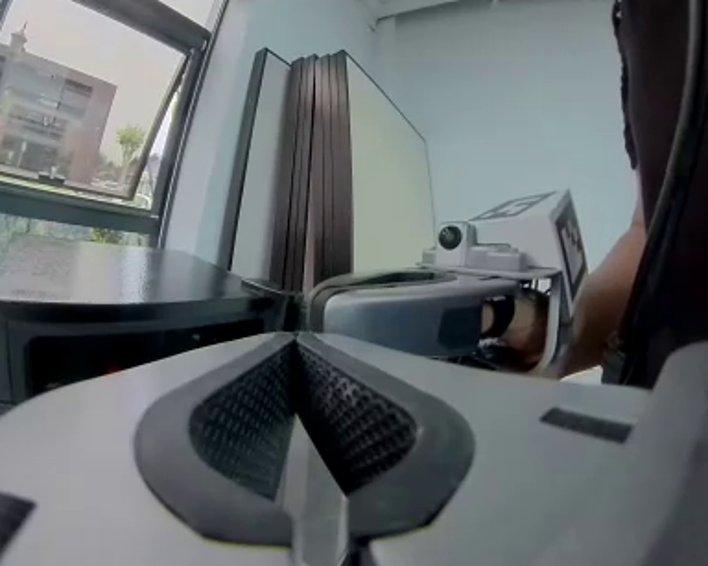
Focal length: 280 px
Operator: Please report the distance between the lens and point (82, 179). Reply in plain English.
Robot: The z-distance from the camera to point (82, 179) is 26.8 inches.
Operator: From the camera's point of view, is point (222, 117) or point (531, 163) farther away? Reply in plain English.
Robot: Seen from the camera, of point (531, 163) and point (222, 117) the further one is point (531, 163).
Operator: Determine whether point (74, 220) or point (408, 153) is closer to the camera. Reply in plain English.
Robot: Between point (408, 153) and point (74, 220), the nearer to the camera turns out to be point (74, 220).
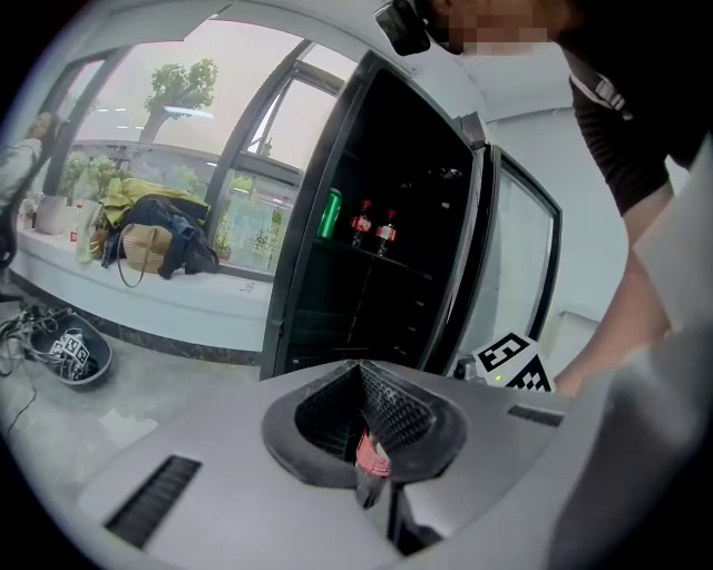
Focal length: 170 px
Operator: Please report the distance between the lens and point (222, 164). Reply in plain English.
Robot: The z-distance from the camera to point (222, 164) is 24.5 inches.
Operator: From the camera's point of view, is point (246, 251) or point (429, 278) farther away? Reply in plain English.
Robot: Seen from the camera, of point (429, 278) and point (246, 251) the further one is point (246, 251).
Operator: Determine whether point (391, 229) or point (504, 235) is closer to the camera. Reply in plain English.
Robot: Between point (504, 235) and point (391, 229), the nearer to the camera turns out to be point (391, 229).
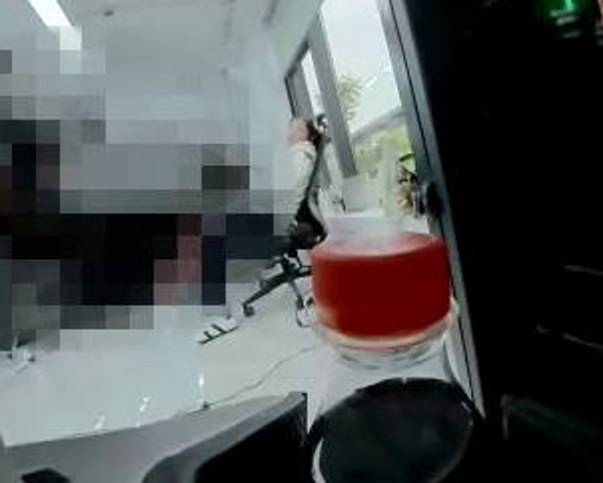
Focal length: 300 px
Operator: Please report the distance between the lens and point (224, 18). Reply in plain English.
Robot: The z-distance from the camera to point (224, 18) is 124.2 inches.
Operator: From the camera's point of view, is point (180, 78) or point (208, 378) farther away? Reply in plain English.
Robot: Seen from the camera, of point (208, 378) and point (180, 78) the further one is point (180, 78).
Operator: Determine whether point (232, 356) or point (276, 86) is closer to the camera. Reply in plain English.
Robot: Between point (276, 86) and point (232, 356), the nearer to the camera turns out to be point (232, 356).
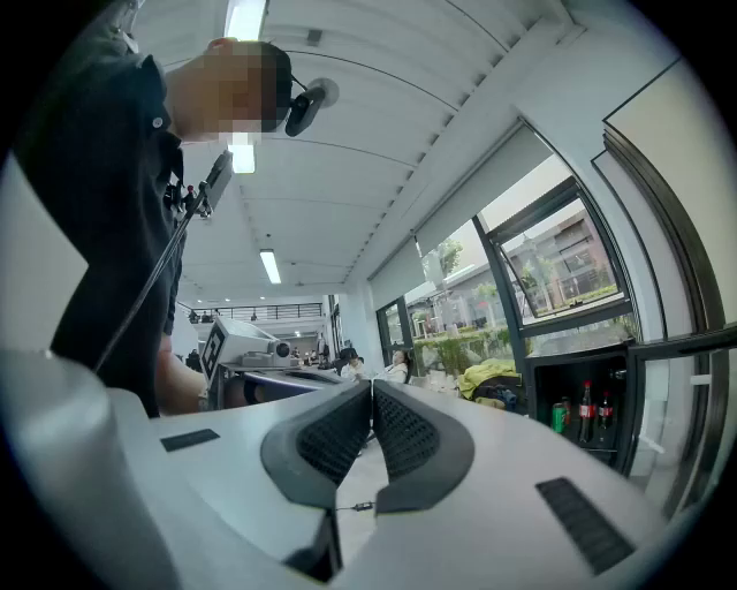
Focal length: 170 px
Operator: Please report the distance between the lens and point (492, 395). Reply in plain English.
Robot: The z-distance from the camera to point (492, 395) is 42.6 inches.
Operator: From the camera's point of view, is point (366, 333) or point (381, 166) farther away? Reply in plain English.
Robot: Seen from the camera, of point (381, 166) and point (366, 333) the further one is point (366, 333).
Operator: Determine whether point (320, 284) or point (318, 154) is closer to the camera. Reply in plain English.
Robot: Between point (318, 154) and point (320, 284), the nearer to the camera turns out to be point (318, 154).
